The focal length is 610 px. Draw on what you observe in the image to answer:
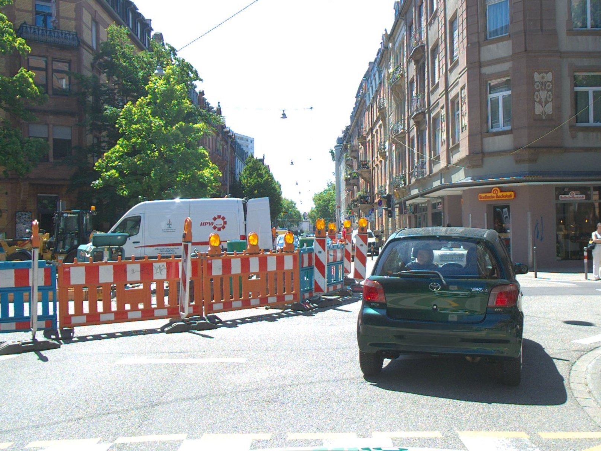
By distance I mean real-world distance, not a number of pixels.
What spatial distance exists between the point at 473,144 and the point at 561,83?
3.92 m

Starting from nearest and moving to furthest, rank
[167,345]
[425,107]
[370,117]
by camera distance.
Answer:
[167,345] < [425,107] < [370,117]

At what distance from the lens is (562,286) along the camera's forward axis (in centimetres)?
1474

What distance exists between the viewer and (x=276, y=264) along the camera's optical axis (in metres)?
11.3

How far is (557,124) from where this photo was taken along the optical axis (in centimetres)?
2275

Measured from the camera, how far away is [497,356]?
540cm

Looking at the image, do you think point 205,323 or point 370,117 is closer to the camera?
point 205,323

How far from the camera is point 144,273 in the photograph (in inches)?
383

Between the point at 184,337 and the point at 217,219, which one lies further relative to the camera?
the point at 217,219

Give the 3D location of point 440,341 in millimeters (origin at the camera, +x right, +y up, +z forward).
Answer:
(1275, -1013, 5499)

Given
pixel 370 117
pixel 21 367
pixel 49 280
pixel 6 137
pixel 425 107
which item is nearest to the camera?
pixel 21 367

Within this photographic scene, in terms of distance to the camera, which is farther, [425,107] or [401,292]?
[425,107]

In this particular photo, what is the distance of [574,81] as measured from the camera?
2326 cm

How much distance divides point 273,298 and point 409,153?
30122 millimetres

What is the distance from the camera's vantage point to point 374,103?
59606 mm

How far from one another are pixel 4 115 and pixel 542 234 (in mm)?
29285

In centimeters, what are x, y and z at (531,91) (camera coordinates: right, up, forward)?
(882, 487, 2276)

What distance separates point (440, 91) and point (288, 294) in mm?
20901

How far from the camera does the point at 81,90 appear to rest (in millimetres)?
36649

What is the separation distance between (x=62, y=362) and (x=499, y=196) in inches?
768

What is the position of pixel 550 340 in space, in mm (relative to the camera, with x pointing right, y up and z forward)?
(3395, -1493, 8118)

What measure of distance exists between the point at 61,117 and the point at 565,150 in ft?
88.0

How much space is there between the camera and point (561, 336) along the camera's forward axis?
836 cm
